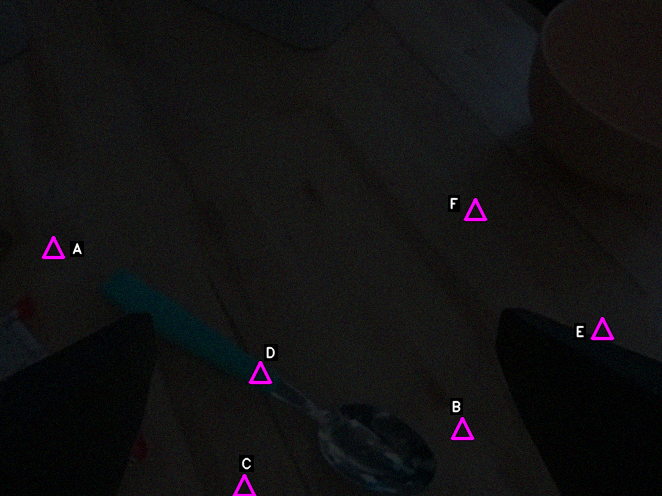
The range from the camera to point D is twenty-six centimetres.
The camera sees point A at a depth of thirty centimetres.
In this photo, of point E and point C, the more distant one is point E.
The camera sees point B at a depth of twenty-seven centimetres.
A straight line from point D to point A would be fifteen centimetres long.
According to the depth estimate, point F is thirty-five centimetres from the camera.
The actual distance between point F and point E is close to ten centimetres.
